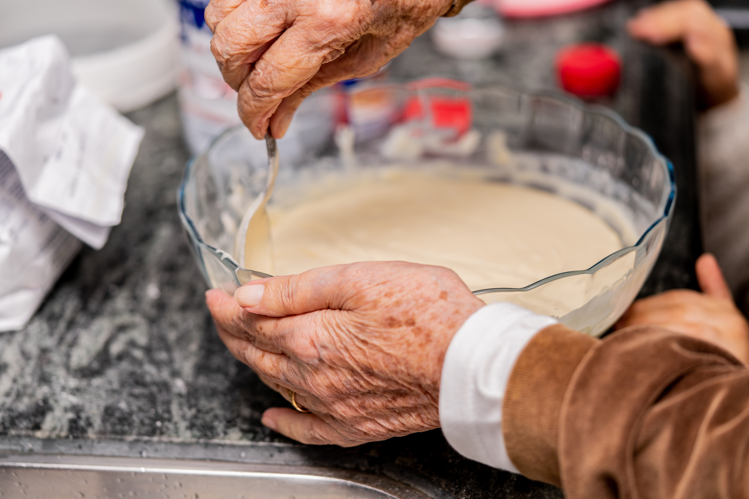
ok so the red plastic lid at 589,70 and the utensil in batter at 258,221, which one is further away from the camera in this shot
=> red plastic lid
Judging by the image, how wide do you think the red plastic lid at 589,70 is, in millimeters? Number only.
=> 46
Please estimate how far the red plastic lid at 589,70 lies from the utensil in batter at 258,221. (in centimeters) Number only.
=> 30.2
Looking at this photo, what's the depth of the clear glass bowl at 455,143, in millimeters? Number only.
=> 587
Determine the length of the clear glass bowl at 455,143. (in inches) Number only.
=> 11.4
